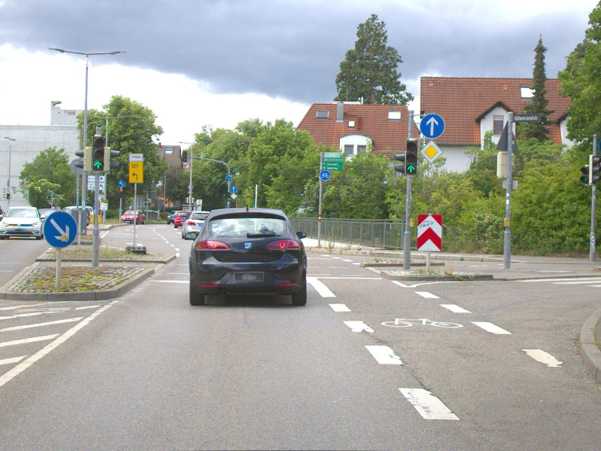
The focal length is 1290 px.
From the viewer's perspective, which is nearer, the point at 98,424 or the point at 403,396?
the point at 98,424

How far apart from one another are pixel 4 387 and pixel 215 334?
4.78 m

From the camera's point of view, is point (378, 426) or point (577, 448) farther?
point (378, 426)

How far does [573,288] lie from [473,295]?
3.49 meters

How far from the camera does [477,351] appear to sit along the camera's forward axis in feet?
43.8

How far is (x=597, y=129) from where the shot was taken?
130 feet

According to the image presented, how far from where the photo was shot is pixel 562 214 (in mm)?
40723

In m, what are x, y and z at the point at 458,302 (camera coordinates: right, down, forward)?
(2.45, 1.19, 20.03)

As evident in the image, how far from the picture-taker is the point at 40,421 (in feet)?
28.7

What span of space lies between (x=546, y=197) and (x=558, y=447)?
3363 cm

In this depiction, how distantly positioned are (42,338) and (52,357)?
1912mm

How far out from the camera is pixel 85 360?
39.3 ft

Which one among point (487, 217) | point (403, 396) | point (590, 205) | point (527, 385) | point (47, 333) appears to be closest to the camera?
point (403, 396)

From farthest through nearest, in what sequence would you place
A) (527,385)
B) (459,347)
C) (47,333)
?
(47,333) > (459,347) > (527,385)

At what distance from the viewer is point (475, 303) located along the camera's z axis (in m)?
20.0

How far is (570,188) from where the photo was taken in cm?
4191

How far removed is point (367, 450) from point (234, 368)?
3.72 meters

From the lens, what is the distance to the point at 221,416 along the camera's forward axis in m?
8.99

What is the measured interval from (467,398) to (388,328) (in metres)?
5.46

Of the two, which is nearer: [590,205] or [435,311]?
[435,311]

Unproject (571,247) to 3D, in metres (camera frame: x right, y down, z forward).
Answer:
(8.62, 0.70, 41.09)

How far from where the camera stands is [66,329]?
15.3m

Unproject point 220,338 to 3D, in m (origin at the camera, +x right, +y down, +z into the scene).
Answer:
(-0.89, 1.25, 14.33)
